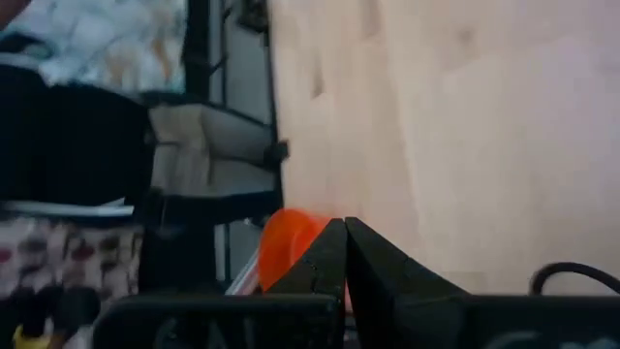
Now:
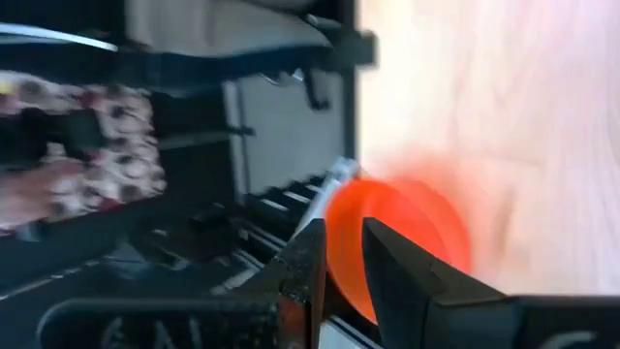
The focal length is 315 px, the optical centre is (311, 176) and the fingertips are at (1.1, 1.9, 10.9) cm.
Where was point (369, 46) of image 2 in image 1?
[285, 147]
